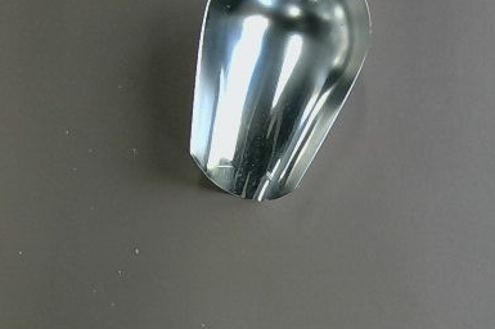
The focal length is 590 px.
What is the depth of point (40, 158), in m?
0.369
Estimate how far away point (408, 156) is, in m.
0.382
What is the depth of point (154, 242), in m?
0.368
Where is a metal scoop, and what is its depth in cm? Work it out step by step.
Position in the image: (271, 75)
Edges: (199, 50), (356, 77)
Size in the image = sqrt((356 - 199)**2 + (77 - 50)**2) = 159 px
Actual size ~ 9.5 cm
Distance = focal length * actual size / size in the image = 590 * 9.5 / 159 = 35.3 cm
